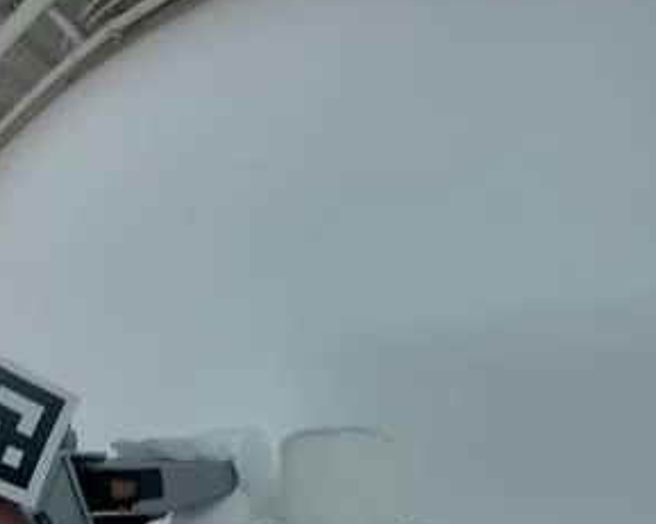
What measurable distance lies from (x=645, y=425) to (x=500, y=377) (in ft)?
0.421

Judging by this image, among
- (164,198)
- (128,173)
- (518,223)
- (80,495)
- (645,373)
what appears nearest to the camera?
(80,495)

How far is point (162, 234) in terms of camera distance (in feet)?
1.540

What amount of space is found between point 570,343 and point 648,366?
7.1 centimetres

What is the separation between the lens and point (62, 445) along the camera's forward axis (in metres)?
0.135

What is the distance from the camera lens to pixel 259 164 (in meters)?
0.462

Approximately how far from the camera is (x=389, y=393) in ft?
0.874

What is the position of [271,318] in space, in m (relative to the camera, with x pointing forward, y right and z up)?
(0.341, -0.057, -0.055)

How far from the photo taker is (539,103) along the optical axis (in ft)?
1.219

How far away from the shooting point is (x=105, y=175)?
631 millimetres

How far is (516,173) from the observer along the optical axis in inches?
13.06

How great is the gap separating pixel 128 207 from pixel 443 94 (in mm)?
491

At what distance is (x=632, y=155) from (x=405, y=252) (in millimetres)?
276

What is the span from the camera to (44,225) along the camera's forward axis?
66.3 cm

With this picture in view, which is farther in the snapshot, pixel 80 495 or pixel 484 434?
pixel 484 434

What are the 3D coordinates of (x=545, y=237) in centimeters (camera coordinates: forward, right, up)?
(28.9, 19.8, 3.2)

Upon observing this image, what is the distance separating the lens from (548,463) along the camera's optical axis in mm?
198

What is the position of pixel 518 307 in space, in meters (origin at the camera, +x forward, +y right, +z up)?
(0.266, 0.161, -0.032)

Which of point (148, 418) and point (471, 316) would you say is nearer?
point (471, 316)

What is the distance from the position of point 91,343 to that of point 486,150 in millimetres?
556

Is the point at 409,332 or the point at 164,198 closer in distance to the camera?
the point at 409,332

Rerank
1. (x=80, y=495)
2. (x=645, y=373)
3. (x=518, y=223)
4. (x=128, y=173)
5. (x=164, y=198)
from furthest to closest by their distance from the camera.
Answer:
(x=128, y=173)
(x=164, y=198)
(x=518, y=223)
(x=645, y=373)
(x=80, y=495)

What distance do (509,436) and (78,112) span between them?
1.272 meters
